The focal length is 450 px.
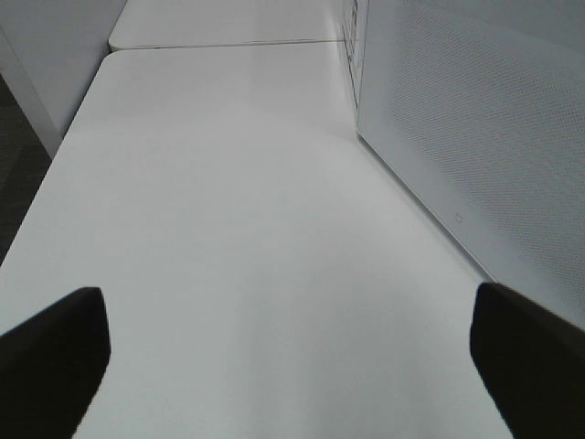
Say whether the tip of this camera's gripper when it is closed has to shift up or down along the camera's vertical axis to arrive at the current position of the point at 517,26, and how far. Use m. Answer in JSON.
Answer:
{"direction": "up", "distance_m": 0.135}

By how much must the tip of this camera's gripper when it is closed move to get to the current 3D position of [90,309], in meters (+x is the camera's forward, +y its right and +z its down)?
(-0.011, -0.048, -0.005)

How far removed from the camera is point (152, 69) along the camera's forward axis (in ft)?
2.137

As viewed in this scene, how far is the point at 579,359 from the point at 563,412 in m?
0.012

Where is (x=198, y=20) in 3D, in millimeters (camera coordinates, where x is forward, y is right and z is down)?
(735, -149, -290)

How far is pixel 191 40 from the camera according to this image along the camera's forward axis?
69.6 centimetres

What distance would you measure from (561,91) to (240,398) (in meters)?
0.291

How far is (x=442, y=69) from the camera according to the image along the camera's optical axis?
1.148ft

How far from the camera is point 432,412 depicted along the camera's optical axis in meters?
0.318

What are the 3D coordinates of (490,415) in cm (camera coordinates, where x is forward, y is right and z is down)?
(31.4, 13.7, 14.9)

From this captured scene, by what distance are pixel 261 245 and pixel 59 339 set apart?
1.085ft

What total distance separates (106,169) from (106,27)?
0.322 meters

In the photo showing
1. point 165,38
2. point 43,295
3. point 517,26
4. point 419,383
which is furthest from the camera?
point 165,38

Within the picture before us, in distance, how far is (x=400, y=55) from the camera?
0.405 m

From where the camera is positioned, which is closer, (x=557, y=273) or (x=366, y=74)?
(x=557, y=273)

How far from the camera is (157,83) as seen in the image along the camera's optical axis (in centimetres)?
62.7

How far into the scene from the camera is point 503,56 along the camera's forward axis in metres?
0.290

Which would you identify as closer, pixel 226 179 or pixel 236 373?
pixel 236 373

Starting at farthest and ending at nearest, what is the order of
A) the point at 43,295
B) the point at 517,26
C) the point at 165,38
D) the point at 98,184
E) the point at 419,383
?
the point at 165,38
the point at 98,184
the point at 43,295
the point at 419,383
the point at 517,26

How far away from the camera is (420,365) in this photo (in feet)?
1.116

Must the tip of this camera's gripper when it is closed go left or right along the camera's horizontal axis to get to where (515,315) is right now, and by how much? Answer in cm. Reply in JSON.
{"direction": "right", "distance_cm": 5.0}

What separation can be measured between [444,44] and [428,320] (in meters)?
0.215

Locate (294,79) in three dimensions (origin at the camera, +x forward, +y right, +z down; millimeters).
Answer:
(602, 5, -161)

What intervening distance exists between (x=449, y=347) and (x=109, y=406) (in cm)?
25.8

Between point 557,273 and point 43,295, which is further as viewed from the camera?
point 43,295

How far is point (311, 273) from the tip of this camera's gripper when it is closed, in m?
0.284

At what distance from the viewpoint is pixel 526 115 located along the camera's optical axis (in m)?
0.288
